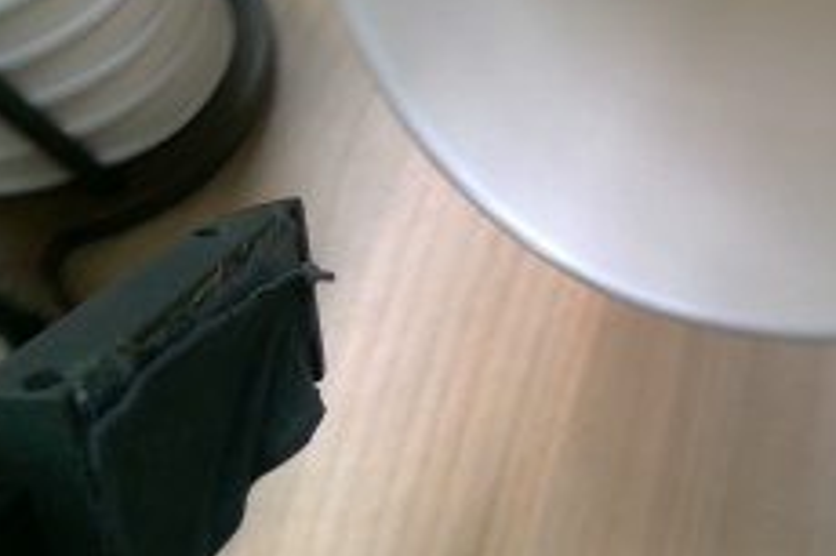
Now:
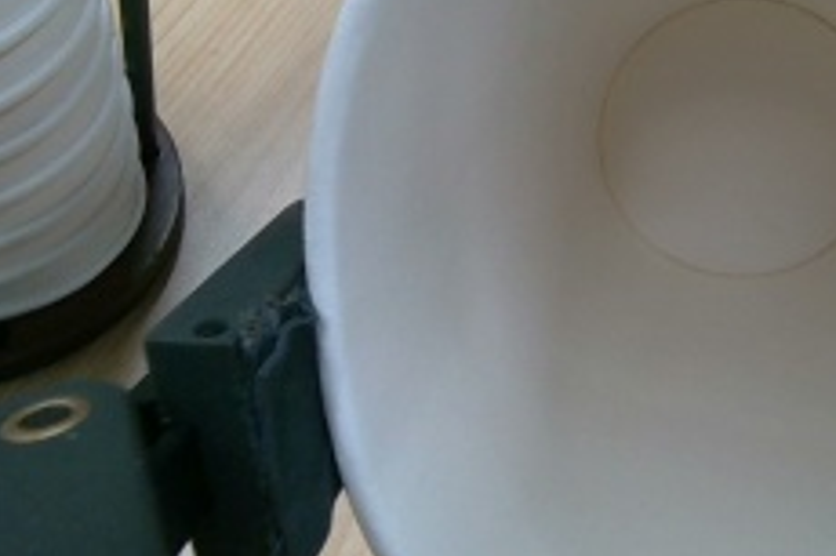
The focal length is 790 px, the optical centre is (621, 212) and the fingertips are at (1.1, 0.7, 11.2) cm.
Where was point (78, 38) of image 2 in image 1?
out of view
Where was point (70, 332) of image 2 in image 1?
[186, 171]
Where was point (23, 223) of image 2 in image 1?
[104, 57]
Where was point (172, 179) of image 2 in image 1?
[256, 2]
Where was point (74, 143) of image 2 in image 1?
out of view
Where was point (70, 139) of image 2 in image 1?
out of view
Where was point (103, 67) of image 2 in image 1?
out of view
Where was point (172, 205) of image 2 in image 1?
[261, 31]
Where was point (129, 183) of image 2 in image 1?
[208, 7]
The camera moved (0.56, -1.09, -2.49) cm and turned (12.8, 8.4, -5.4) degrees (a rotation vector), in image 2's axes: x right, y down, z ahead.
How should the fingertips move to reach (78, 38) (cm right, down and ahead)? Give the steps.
In image 1: out of view, so can't triangulate
Depth by eye ≈ 16.1 cm
Right of the camera = (x − centre x) × depth ÷ focal length = (78 − 621) × 16.1 ÷ 790 = -11.1 cm
Down from the camera = (y − centre y) × depth ÷ focal length = (38 − 212) × 16.1 ÷ 790 = -3.5 cm
Offset = (right, down, depth) − fingertips = (-11.1, -3.5, 16.1) − (1.1, 0.7, 11.2) = (-12.2, -4.2, 4.9) cm
Would the fingertips close on that exact spot? no
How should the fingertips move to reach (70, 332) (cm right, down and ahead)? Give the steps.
In image 1: (186, 171)
Lens distortion: small
Corrected for the turn = (186, 171) rotated by (-12.8, -8.4, 5.4) degrees = (14, 302)
Parallax in x = 14 − 70 = -56 px
Pixels from centre = 14 − 621 = -607 px
Depth = (focal length × move right − pixels from centre × move ahead) ÷ parallax = (790 × 0.56 − (-607) × (-2.49)) ÷ (-56) = (442.4 − 1511.43) ÷ (-56) = -1069.03 ÷ (-56) = 19.1 cm
Right of the camera ≈ -13.5 cm
Down from the camera ≈ 2.9 cm
Offset = (right, down, depth) − fingertips = (-13.5, 2.9, 19.1) − (1.1, 0.7, 11.2) = (-14.6, 2.2, 7.9) cm
Would the fingertips close on that exact spot? no
